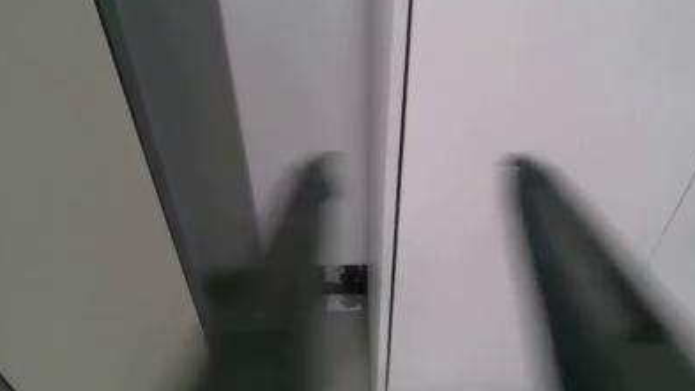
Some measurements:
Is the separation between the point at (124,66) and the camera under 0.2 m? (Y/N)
N
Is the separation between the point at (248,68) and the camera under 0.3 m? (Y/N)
N
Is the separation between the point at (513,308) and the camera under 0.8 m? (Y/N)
Y
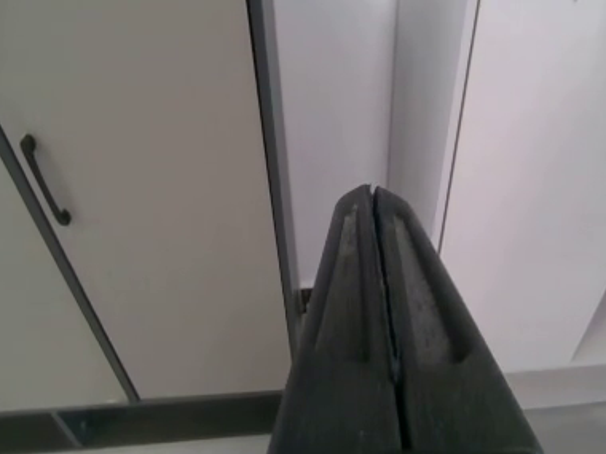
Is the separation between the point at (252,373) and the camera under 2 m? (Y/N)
Y
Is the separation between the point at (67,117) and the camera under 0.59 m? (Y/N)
Y
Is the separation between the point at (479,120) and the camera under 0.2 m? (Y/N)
N
